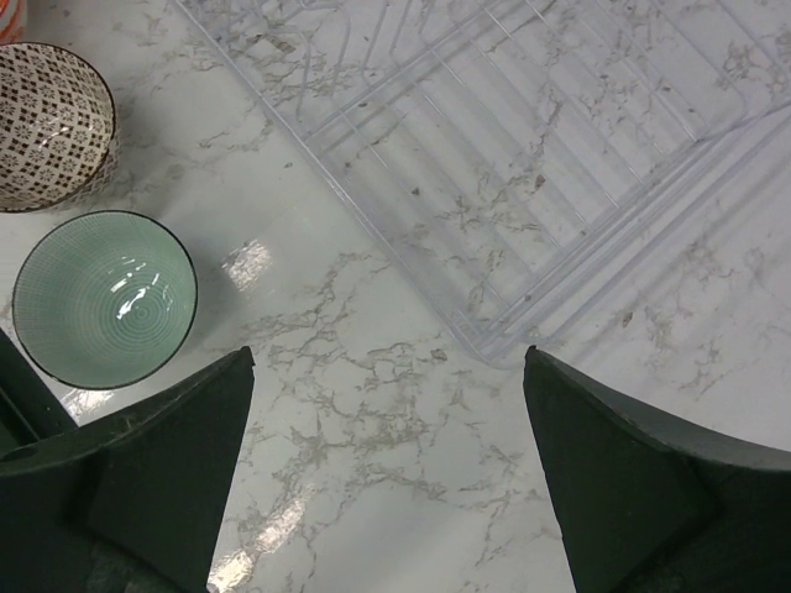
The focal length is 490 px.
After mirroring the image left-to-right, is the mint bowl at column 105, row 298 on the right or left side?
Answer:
right
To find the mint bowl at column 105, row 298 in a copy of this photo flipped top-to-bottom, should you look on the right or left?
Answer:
left
